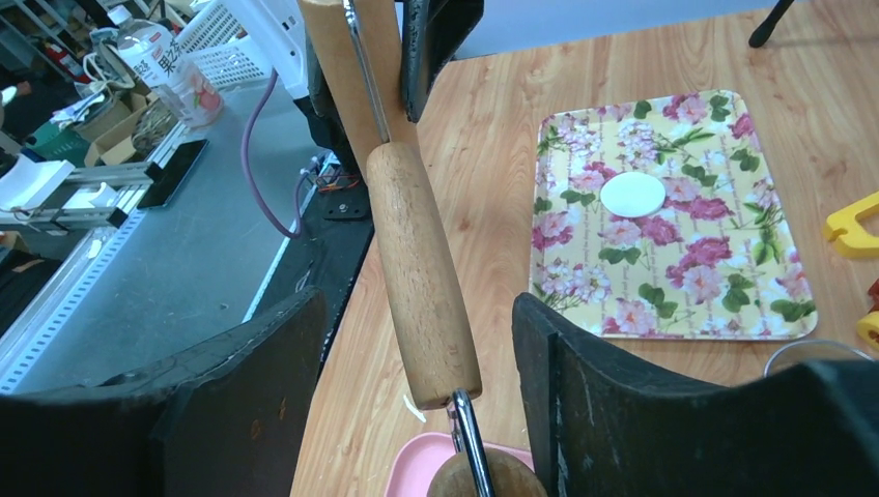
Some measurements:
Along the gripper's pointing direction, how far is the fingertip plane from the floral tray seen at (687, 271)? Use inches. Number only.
5.9
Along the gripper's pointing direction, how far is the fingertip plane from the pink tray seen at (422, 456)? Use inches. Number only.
0.8
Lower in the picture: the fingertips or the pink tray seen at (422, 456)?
the pink tray seen at (422, 456)
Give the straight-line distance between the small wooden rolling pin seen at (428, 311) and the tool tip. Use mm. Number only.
16
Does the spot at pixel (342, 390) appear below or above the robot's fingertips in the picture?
below
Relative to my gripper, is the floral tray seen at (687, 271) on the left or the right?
right
